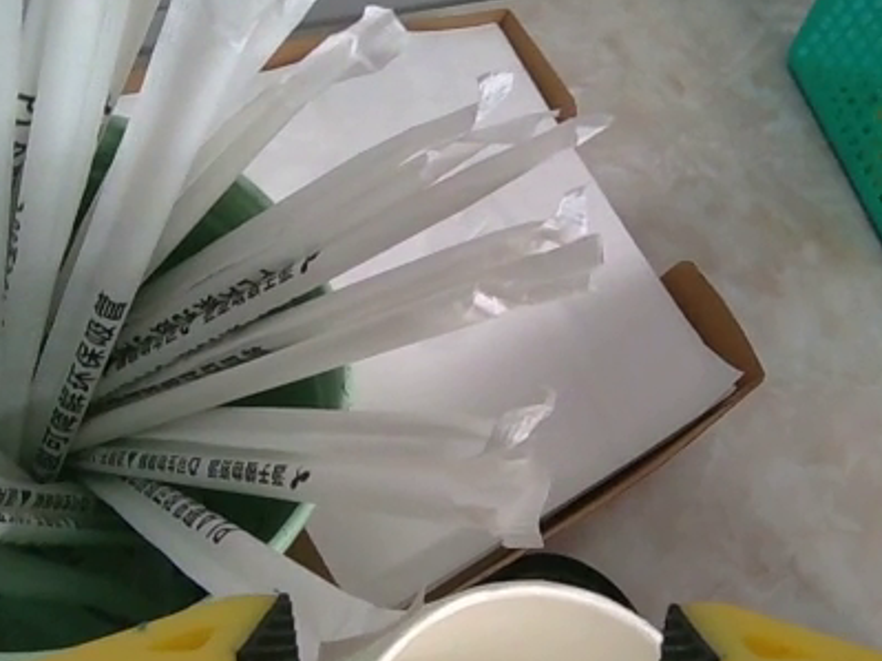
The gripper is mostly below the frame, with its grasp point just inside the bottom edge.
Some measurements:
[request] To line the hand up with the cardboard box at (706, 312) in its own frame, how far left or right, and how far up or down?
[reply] 3.9 inches right, 3.5 inches down
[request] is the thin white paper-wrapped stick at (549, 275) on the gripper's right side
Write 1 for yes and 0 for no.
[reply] 1
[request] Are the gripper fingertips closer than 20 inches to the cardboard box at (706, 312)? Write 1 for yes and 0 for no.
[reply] 1
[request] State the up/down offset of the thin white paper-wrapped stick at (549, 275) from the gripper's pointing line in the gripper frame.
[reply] 0.8 inches up
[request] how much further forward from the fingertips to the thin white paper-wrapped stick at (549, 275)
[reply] about 2.2 inches
